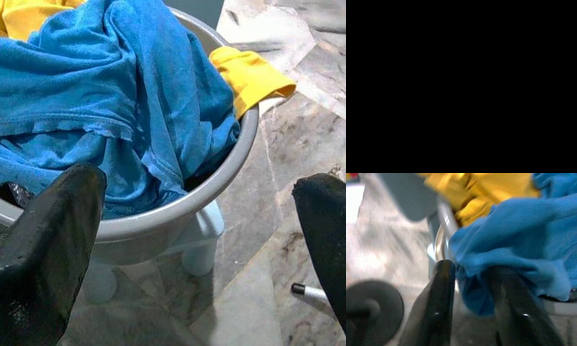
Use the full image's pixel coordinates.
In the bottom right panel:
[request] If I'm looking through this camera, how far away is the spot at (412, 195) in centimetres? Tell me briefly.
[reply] The depth of the spot at (412, 195) is 25.9 cm.
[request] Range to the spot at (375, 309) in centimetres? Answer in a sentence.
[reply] From the viewpoint of this photo, the spot at (375, 309) is 63.8 cm away.
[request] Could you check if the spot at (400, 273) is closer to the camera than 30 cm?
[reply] no
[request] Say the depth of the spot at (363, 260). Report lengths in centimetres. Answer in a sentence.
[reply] Seen from the camera, the spot at (363, 260) lies at a depth of 71.6 cm.
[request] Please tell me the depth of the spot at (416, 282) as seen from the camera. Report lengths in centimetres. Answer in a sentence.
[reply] The image puts the spot at (416, 282) at a depth of 72.1 cm.
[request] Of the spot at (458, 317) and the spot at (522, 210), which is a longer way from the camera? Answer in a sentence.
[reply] From the camera's viewpoint, the farther of the spot at (458, 317) and the spot at (522, 210) is the spot at (458, 317).
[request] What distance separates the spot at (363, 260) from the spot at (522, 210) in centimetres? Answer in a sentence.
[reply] A straight line from the spot at (363, 260) to the spot at (522, 210) would be 82.4 cm long.
